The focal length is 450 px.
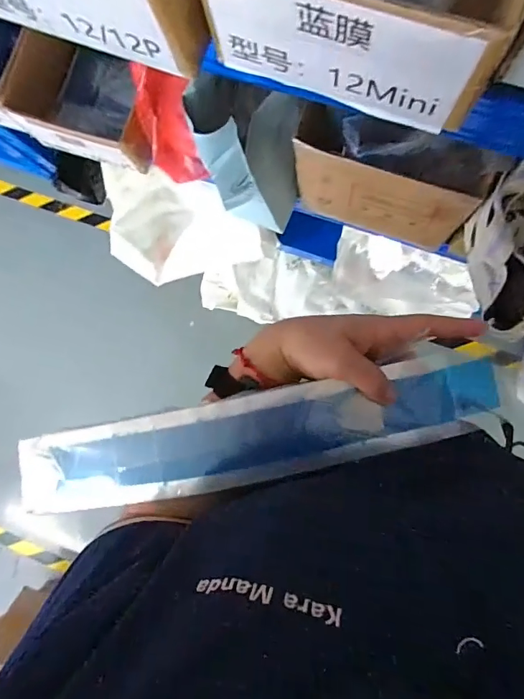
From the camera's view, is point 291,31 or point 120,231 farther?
point 120,231

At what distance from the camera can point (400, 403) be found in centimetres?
34.8

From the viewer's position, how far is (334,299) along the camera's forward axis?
103.8 centimetres

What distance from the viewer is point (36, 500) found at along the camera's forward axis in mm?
396

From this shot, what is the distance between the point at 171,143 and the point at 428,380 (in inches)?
24.07

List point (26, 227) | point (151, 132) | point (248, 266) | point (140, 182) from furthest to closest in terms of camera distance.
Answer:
point (26, 227)
point (248, 266)
point (140, 182)
point (151, 132)

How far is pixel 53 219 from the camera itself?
2027 millimetres

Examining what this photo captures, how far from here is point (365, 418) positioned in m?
0.345

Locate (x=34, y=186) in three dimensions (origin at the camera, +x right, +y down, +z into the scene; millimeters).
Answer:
(-716, -515, 1408)

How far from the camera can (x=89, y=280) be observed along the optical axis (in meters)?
2.164

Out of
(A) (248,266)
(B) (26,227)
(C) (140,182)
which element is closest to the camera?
(C) (140,182)

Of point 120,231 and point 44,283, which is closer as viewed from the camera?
point 120,231

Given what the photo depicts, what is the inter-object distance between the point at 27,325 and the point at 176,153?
1573 mm

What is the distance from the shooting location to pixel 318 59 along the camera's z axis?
1.131 feet

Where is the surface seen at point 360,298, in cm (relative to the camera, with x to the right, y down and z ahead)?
(23.6, -12.3, 107.0)

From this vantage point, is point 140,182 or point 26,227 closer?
point 140,182

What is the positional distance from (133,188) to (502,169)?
74.0 centimetres

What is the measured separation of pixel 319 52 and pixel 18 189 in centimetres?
147.0

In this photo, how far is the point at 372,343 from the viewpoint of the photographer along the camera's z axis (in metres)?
0.341

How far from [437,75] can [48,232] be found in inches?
81.70

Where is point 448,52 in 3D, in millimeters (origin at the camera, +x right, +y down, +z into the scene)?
(123, -195, 293)

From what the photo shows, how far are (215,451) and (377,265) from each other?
824 mm

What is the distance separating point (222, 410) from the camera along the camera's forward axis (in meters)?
0.343
